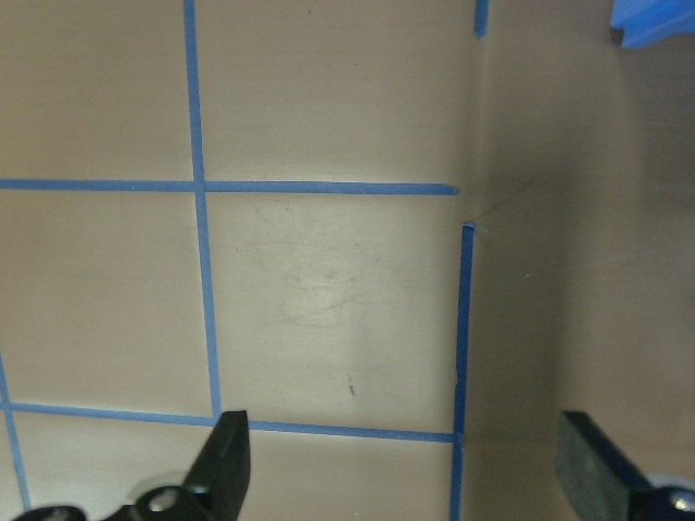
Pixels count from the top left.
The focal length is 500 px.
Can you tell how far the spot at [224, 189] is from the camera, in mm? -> 455 millimeters
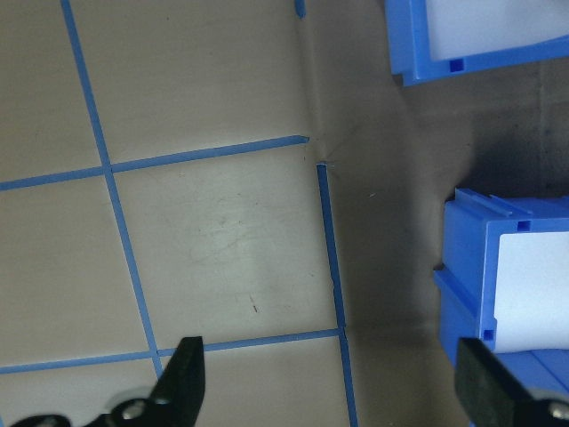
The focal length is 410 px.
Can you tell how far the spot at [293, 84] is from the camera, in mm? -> 438 millimeters
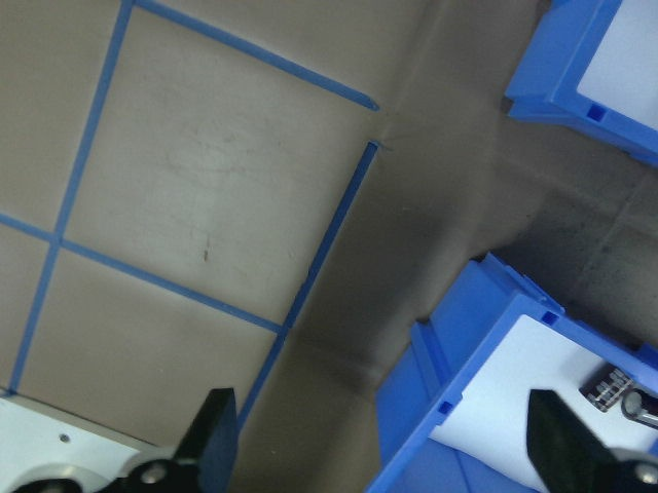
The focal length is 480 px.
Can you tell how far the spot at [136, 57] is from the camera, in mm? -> 415 millimeters
